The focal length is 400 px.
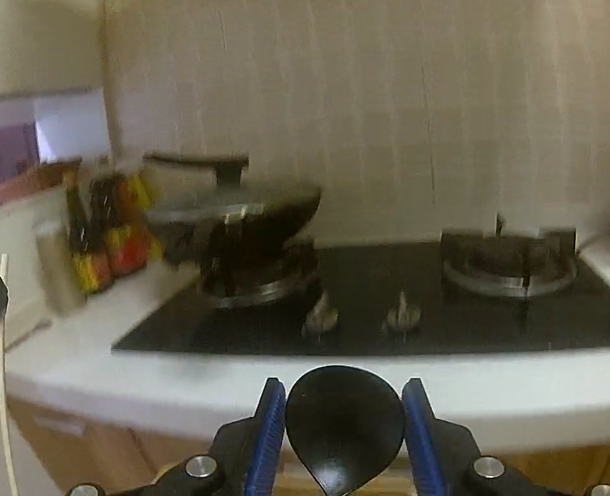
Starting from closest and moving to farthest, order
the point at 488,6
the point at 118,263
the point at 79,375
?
the point at 79,375
the point at 488,6
the point at 118,263

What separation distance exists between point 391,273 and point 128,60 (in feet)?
2.951

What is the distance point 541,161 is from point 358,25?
49.5cm

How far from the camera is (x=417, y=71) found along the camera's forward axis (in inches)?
30.26

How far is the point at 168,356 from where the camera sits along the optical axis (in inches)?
19.40

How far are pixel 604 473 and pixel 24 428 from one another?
0.974m

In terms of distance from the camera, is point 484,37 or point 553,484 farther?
point 484,37

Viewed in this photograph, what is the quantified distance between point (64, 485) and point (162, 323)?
50.8 centimetres

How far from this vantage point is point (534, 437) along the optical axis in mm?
291

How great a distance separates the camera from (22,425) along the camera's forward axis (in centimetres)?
59.1

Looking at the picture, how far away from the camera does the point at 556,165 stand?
2.420 feet

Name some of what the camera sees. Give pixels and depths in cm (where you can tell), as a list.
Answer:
- black gas hob (386, 301)
- black spoon (344, 438)
- chopstick (6, 424)
- lidded wok (231, 204): 54.1 cm
- white counter (542, 387): 31.1 cm

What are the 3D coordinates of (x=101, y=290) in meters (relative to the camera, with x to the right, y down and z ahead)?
(-0.466, 0.084, 0.819)

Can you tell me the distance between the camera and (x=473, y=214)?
82.5 centimetres

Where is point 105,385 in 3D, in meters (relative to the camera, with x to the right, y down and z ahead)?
(-0.262, 0.166, 0.445)

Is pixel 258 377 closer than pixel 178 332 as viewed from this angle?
Yes

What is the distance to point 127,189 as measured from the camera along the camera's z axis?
0.938m

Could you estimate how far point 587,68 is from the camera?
25.48 inches
